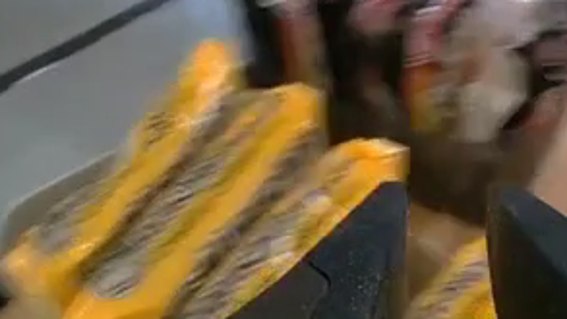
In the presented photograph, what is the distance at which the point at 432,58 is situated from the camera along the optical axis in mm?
340

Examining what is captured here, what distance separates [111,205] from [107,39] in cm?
192.3

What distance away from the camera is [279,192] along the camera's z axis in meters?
0.235

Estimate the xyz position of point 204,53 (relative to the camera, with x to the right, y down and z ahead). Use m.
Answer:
(-0.033, -0.046, 0.277)

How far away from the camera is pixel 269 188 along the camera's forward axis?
0.233 meters

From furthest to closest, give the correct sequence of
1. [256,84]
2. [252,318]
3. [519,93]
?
[256,84]
[519,93]
[252,318]

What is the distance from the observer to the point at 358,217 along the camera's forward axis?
9.0cm

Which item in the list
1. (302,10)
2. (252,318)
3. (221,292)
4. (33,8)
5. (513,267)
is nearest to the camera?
(252,318)

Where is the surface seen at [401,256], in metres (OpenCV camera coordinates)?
(0.016, 0.013, 0.084)

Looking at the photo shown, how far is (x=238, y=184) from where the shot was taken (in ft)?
0.753

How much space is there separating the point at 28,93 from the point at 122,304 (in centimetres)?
176.8

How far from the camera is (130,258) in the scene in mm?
211

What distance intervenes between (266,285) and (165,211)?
0.155 feet

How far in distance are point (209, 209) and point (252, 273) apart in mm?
31

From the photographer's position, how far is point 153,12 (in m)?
2.172

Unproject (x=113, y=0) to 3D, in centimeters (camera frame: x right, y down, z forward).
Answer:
(-57.7, -55.0, 222.8)

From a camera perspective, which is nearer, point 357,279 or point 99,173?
point 357,279

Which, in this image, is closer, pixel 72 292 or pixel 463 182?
pixel 72 292

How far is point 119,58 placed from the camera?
197.0cm

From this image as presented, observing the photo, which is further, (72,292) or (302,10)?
(302,10)

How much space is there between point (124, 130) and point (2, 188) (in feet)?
1.017

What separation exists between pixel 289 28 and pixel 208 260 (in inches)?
6.89

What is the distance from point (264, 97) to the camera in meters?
0.270
